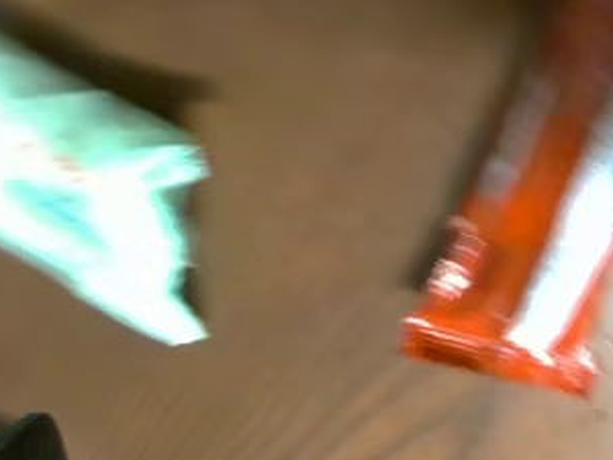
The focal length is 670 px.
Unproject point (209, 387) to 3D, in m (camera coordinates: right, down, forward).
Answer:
(-0.034, 0.056, 0.243)

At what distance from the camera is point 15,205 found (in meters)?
0.207

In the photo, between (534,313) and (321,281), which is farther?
(321,281)

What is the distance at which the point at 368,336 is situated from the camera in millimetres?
204

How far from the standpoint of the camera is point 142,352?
9.90 inches

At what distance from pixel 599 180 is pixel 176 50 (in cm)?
12.3

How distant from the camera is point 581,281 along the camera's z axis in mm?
167

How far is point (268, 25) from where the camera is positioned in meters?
0.180

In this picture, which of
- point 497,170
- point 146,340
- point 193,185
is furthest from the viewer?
point 146,340

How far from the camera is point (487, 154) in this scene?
0.166m

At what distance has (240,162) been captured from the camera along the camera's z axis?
0.201 m

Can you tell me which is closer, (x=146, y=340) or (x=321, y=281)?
(x=321, y=281)

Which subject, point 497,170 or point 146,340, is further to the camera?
point 146,340

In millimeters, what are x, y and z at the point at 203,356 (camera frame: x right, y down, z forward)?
(-36, 45, 239)

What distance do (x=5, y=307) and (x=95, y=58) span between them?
0.399ft

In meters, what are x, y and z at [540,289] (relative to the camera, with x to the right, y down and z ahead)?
(0.063, 0.016, 0.173)

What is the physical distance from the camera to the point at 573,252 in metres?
0.166

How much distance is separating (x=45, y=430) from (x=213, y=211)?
12.6 cm

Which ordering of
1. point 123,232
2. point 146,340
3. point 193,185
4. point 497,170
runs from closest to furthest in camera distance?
point 497,170 → point 123,232 → point 193,185 → point 146,340

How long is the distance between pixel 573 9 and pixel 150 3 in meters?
0.117

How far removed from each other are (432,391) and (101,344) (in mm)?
130

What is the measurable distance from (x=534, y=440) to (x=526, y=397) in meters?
0.015

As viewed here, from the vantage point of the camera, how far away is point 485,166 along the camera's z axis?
168 millimetres
